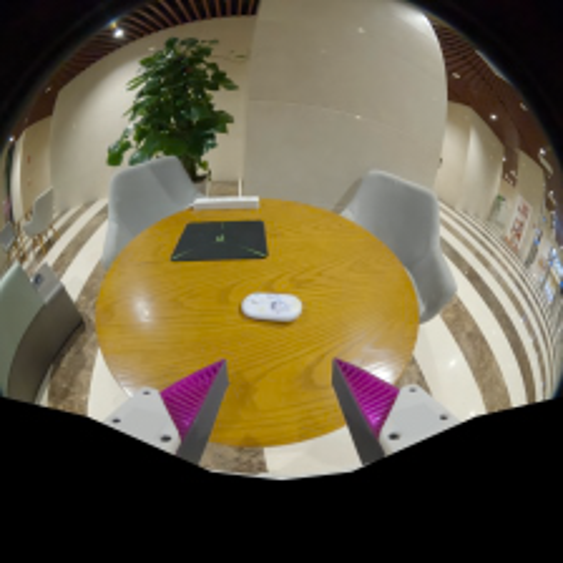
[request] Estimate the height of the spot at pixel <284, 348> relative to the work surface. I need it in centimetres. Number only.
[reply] 0.0
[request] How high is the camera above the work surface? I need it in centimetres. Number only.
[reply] 31.3
